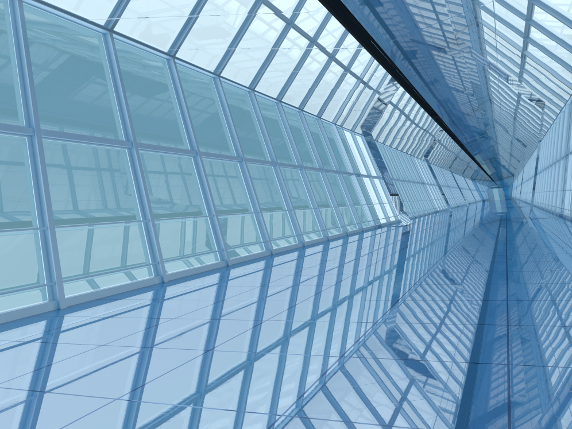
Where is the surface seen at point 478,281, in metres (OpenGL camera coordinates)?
(2.23, -0.73, -6.14)

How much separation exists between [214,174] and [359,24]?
106 feet

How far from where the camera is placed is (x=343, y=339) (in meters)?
4.04

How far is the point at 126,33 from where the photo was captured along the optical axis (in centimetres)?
876

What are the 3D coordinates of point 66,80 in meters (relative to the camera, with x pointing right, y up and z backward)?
(-22.73, 13.39, -48.58)

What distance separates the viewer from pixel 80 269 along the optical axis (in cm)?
4743

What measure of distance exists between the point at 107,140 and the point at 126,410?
5830 mm

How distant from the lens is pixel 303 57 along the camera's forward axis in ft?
30.5

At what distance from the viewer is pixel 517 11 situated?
7.99 metres

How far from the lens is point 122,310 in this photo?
6.00m

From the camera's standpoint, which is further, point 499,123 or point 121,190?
point 121,190

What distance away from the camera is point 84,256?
4724cm

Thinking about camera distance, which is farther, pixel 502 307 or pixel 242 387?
pixel 502 307

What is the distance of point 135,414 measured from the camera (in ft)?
9.49

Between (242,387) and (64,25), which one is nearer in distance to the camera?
(242,387)

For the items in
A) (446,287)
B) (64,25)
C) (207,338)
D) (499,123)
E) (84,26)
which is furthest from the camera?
(64,25)

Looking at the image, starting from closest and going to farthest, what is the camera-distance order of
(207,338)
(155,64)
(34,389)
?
(34,389), (207,338), (155,64)

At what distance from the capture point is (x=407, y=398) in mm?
2834

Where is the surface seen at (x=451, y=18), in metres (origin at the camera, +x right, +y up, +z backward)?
(2.75, 3.14, -7.51)

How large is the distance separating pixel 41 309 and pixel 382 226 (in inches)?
660

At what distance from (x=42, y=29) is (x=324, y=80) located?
49214 mm

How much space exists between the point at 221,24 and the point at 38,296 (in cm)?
4798

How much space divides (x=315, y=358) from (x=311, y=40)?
18.8 feet
